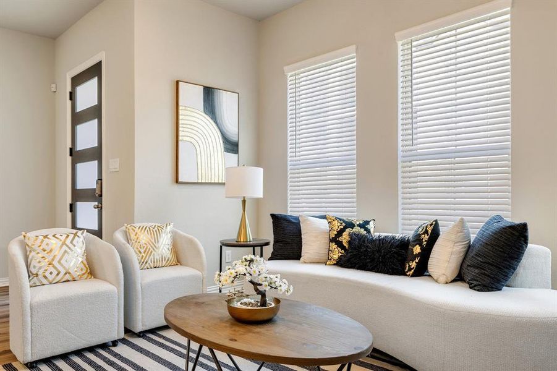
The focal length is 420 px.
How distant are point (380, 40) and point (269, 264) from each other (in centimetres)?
209

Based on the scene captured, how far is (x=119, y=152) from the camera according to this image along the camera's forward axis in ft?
12.7

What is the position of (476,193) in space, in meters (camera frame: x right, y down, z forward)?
(1.40, 0.06, 2.95)

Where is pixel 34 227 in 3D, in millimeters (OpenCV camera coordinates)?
(-2960, 507, 5055)

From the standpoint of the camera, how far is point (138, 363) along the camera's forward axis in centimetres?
253

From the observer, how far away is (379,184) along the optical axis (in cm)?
350

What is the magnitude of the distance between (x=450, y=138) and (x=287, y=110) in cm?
175

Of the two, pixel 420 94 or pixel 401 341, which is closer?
pixel 401 341

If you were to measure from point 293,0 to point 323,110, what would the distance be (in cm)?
117

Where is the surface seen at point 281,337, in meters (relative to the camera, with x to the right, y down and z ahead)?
(0.01, 0.63, 1.73)

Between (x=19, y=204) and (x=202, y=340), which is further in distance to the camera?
(x=19, y=204)

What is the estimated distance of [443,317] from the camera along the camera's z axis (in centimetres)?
217

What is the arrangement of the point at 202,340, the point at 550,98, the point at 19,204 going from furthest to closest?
the point at 19,204 > the point at 550,98 > the point at 202,340

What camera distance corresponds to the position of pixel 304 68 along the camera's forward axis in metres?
4.14

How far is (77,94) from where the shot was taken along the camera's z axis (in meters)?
4.75

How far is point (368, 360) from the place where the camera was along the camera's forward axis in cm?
262

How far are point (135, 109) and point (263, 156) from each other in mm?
1475

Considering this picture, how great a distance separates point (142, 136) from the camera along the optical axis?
3.69m

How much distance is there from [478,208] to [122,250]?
260 cm

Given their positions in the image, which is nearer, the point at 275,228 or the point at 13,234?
the point at 275,228

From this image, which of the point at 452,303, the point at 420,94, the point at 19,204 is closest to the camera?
the point at 452,303

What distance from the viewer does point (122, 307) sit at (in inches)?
113

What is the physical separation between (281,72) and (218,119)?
0.85m
